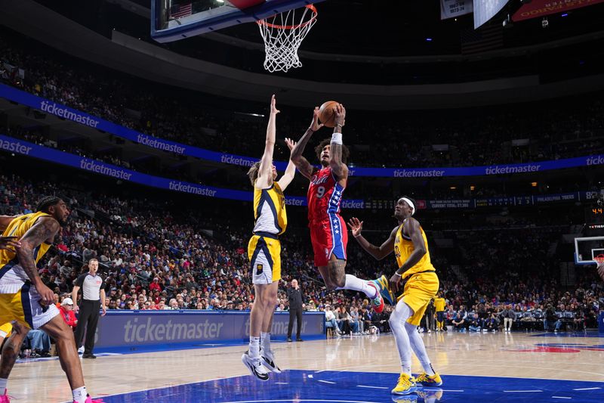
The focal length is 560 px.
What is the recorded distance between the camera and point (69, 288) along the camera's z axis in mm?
16359

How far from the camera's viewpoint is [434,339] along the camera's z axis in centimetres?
1795

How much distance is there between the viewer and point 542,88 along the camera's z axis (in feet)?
120

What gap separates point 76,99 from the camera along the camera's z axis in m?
26.7

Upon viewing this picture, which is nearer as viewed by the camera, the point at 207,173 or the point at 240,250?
the point at 240,250

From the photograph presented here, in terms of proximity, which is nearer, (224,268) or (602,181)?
(224,268)

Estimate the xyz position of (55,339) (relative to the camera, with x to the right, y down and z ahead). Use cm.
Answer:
(-213, 119, 483)

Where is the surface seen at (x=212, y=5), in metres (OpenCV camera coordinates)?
(-1.36, -2.98, 8.51)

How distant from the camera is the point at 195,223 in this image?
31.2 m

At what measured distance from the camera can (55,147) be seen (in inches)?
1001

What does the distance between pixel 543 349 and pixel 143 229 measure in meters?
17.6

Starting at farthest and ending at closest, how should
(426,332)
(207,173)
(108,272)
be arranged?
(207,173) > (426,332) > (108,272)

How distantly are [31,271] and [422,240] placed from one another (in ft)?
13.9

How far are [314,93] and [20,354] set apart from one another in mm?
27807

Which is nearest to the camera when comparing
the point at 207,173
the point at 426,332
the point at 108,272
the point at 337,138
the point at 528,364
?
the point at 337,138

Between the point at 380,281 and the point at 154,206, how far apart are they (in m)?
25.0

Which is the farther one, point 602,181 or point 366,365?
point 602,181

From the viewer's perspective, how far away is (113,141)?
2938 cm

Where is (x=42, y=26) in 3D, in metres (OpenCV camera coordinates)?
(-12.61, -8.48, 27.17)

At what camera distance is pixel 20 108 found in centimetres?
2481

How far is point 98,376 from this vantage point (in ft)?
25.8

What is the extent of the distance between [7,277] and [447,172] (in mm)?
33501

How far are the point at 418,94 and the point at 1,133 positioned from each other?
2513 centimetres
